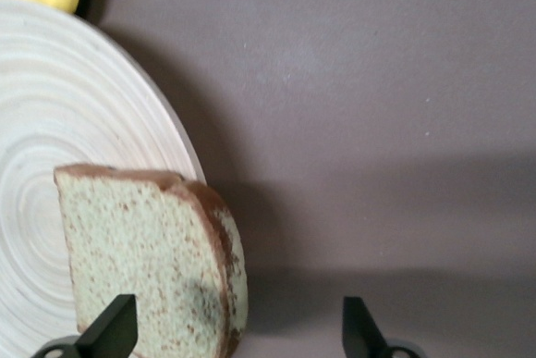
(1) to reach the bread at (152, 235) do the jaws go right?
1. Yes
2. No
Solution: 2. No
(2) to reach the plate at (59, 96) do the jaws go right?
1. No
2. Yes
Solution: 1. No
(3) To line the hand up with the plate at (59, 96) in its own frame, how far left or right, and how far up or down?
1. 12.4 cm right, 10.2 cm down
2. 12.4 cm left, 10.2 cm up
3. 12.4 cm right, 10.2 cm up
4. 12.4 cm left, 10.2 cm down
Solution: 2. 12.4 cm left, 10.2 cm up
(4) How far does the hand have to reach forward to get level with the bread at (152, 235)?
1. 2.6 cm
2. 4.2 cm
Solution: 1. 2.6 cm
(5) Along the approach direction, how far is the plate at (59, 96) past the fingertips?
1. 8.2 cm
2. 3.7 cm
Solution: 1. 8.2 cm
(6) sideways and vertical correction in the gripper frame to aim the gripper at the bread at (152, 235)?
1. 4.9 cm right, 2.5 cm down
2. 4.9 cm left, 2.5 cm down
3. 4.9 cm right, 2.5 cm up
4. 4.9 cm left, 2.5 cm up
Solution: 4. 4.9 cm left, 2.5 cm up
